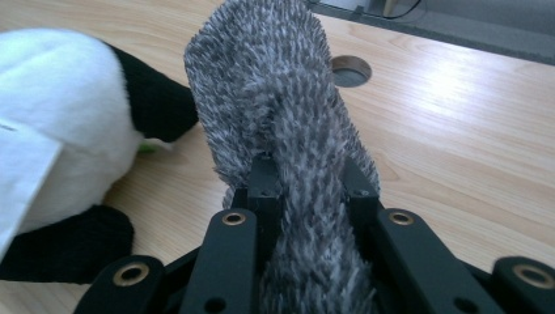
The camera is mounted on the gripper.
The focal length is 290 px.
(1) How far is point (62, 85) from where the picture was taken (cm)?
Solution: Point (62, 85) sits about 13.9 cm away.
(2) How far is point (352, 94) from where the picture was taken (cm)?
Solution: Point (352, 94) sits about 27.4 cm away.
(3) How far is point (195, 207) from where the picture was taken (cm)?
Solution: Point (195, 207) sits about 22.1 cm away.
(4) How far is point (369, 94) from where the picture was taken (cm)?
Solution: Point (369, 94) sits about 27.3 cm away.
